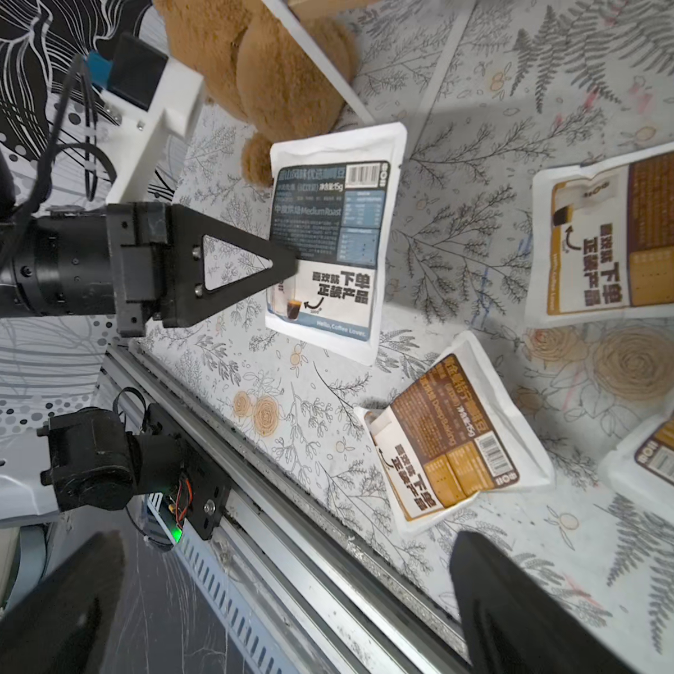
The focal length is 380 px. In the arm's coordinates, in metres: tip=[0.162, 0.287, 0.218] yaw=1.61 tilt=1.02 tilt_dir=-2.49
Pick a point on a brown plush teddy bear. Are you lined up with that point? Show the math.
Brown plush teddy bear: pixel (230, 40)
Going straight down, the gripper lands at: (511, 501)
Error right in the picture ≈ -0.163 m
Error up in the picture ≈ 0.403 m
Picture right, in the arm's axes = (cos(yaw), sin(yaw)) = (cos(1.61), sin(1.61)) = (-0.039, 0.999)
Picture up, in the arm's axes = (-sin(yaw), cos(yaw)) = (-0.999, -0.039)
Move = error right × picture right + error up × picture up = -0.163 × (-0.039, 0.999) + 0.403 × (-0.999, -0.039) = (-0.396, -0.179) m
Goal = tip + move = (0.162, 0.287) + (-0.396, -0.179) = (-0.234, 0.108) m
Distance to move = √((-0.396)² + (-0.179)²) = 0.435 m
Lined up (within 0.02 m)? 0.435 ≥ 0.02, so no
